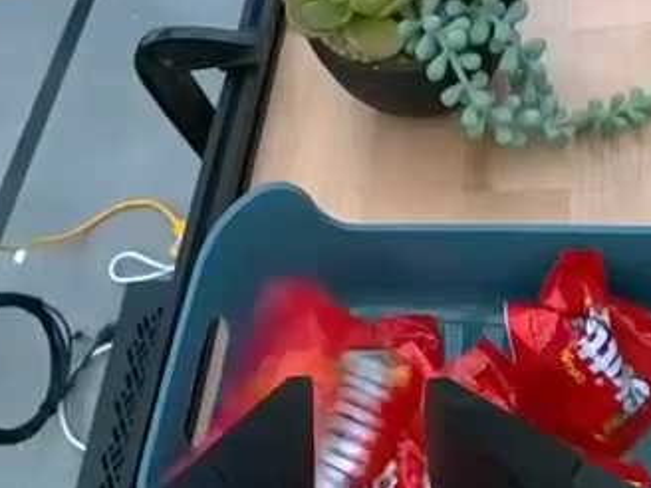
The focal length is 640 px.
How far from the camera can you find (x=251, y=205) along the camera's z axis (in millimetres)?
232

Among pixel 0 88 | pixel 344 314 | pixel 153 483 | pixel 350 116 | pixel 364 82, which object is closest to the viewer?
pixel 153 483

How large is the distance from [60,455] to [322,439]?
1245 mm

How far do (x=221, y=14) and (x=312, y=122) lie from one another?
1.524 metres

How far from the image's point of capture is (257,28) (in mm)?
363

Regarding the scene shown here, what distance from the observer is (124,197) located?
1544mm

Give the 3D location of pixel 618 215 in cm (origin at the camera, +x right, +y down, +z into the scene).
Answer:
(12.4, -1.2, 27.3)

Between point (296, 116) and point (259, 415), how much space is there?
0.924 feet

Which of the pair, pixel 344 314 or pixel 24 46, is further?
pixel 24 46

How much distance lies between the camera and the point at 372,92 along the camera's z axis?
0.996 feet

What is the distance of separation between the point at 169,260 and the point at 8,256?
1.522 ft

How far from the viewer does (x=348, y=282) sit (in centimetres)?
26.6

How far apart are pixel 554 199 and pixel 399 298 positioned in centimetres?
8.3

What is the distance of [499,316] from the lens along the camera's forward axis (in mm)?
258

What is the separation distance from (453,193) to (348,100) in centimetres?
8.3

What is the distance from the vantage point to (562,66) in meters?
0.316

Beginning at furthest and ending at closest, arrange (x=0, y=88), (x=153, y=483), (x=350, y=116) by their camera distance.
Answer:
(x=0, y=88)
(x=350, y=116)
(x=153, y=483)

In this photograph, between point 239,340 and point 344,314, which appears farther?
point 344,314

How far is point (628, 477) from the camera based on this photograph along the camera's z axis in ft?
0.675

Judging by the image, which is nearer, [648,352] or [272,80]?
[648,352]

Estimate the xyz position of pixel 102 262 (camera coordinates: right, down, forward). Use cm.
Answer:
(-51.1, 4.4, 146.8)

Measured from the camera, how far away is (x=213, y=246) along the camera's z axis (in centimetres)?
22.7

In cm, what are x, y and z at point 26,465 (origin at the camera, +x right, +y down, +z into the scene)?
(-61.4, 45.4, 128.2)
